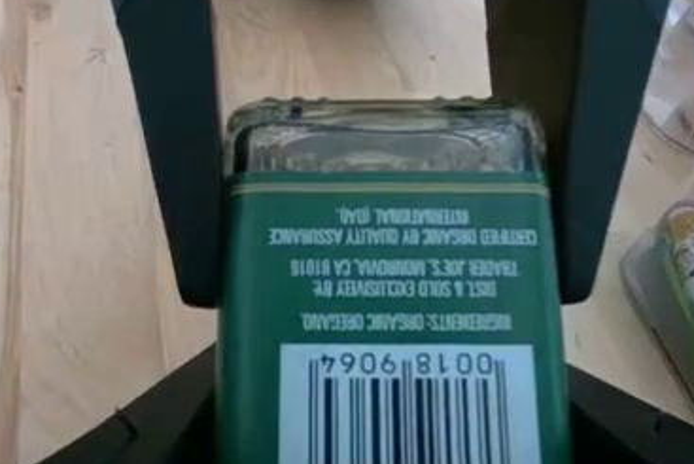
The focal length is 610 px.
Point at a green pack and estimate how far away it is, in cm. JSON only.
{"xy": [398, 446], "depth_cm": 6.6}
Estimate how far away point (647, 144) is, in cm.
34.7
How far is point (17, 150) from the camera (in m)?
0.249
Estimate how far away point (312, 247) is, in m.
0.072
